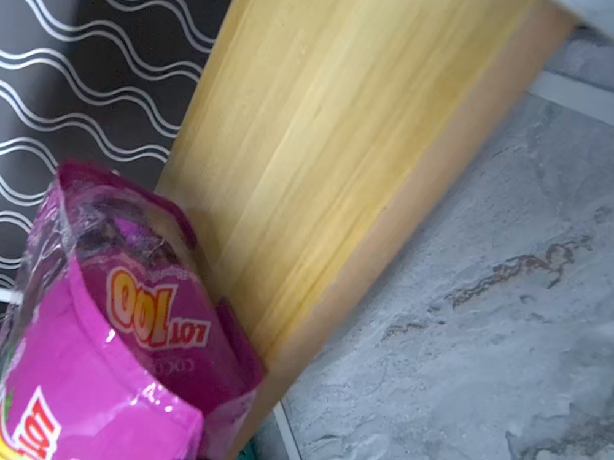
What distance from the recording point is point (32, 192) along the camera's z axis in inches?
14.65

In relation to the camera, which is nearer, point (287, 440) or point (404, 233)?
point (404, 233)

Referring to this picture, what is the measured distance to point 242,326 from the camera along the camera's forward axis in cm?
13.8

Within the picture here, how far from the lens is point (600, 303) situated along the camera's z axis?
22.5 centimetres

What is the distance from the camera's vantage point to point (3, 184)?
0.356 meters

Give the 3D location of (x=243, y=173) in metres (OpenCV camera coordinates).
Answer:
(-0.027, -0.022, 0.171)

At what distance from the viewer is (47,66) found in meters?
0.329

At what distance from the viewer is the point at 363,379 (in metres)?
0.309

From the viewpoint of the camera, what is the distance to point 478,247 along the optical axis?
276 millimetres

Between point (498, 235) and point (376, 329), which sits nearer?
point (498, 235)

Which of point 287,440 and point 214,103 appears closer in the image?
point 214,103

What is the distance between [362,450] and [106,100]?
349 mm

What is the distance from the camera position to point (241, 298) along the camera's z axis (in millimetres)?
145

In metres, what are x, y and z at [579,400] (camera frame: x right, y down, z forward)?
(0.114, 0.071, 0.219)

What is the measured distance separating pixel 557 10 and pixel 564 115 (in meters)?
0.193

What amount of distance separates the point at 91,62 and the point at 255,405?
340 millimetres

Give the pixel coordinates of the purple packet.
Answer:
(69,432)

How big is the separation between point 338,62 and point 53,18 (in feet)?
1.019
